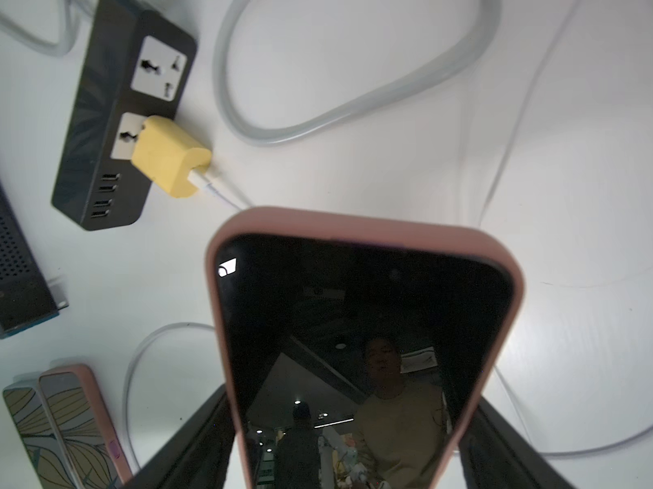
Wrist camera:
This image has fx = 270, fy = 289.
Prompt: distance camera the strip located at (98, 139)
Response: 8.0 in.

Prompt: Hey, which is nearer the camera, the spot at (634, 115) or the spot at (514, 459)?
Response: The spot at (514, 459), it seems.

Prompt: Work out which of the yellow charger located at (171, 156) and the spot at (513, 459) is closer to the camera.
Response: The spot at (513, 459) is closest.

